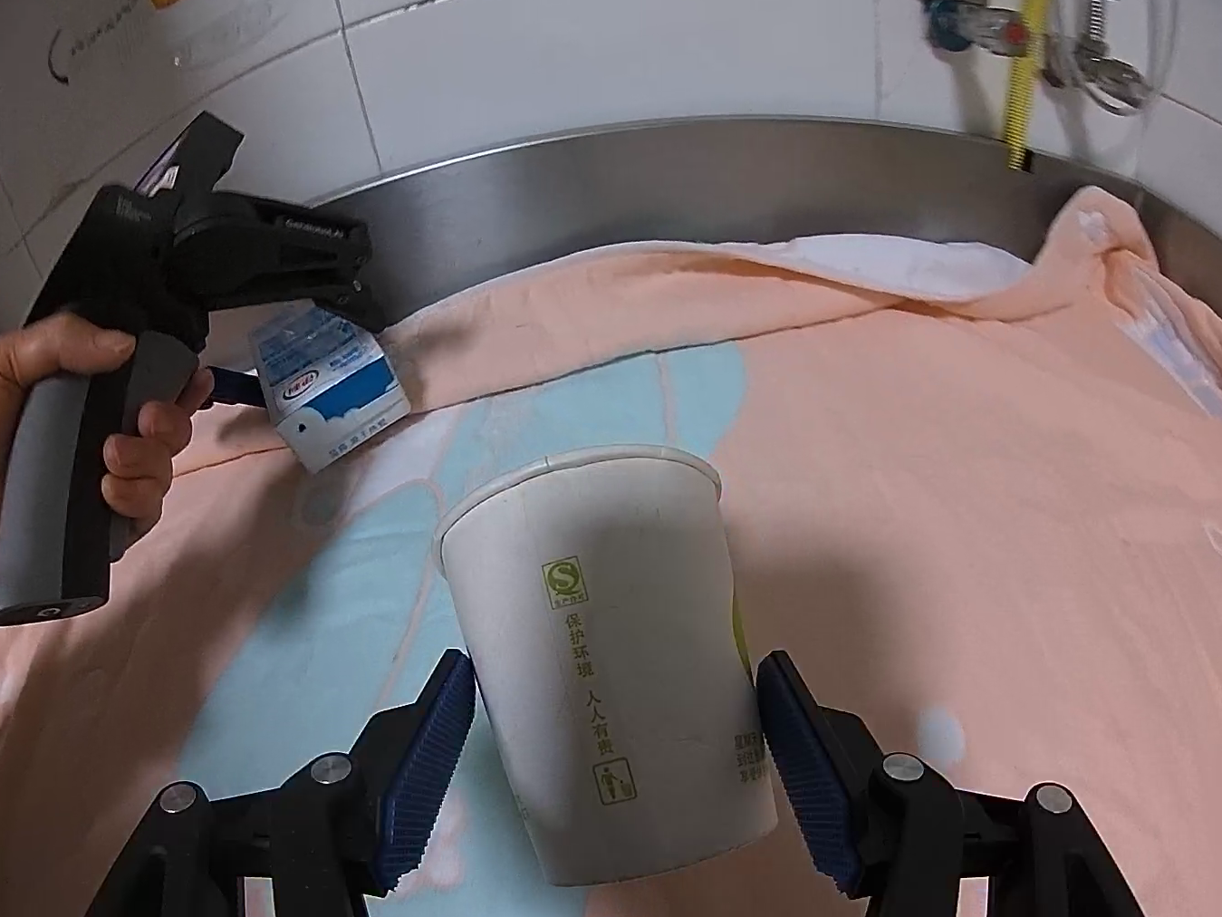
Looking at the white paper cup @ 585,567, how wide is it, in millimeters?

roughly 51 mm

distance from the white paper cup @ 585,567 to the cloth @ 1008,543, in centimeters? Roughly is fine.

roughly 19 cm

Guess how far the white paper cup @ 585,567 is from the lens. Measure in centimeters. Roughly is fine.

roughly 10 cm

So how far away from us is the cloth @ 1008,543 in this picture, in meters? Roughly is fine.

roughly 0.19 m

